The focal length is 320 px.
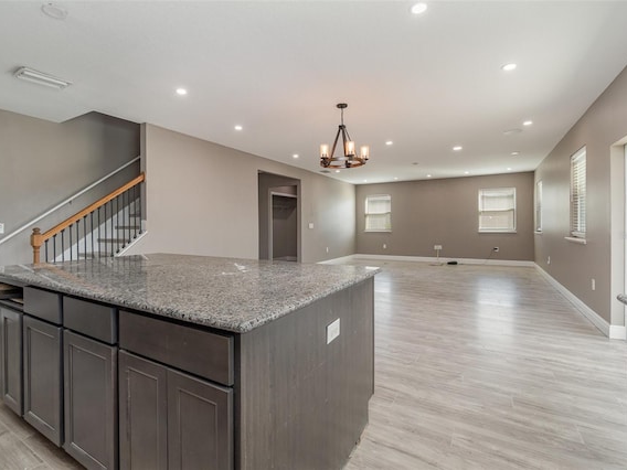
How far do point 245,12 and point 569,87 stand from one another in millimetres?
3441

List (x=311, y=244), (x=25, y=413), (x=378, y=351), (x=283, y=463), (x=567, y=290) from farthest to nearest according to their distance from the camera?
(x=311, y=244), (x=567, y=290), (x=378, y=351), (x=25, y=413), (x=283, y=463)

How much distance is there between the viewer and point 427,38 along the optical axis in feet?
8.30

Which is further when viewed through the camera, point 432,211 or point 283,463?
point 432,211

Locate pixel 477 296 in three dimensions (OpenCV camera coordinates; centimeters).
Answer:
(269, 101, 539)

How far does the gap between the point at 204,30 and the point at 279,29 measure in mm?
562

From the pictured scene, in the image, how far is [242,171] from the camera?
630 centimetres

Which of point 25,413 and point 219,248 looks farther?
point 219,248

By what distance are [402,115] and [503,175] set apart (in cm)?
666

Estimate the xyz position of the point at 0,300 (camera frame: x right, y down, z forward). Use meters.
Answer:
(-1.94, 0.41, 1.95)

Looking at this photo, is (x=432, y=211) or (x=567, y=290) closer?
(x=567, y=290)

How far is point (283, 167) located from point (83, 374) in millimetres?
6465

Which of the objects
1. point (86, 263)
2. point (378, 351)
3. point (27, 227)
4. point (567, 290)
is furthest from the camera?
point (567, 290)

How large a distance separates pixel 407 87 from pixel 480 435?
10.2ft

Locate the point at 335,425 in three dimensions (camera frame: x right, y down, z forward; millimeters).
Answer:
(102, 909, 1545)

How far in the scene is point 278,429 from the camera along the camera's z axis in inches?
44.7

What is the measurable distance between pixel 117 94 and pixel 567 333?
5628 mm

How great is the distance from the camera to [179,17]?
2235 millimetres

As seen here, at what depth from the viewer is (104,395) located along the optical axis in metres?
1.33

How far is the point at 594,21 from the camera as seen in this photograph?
93.9 inches

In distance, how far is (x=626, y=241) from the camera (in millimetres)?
3329

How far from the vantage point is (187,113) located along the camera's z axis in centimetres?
415

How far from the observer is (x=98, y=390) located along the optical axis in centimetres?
135
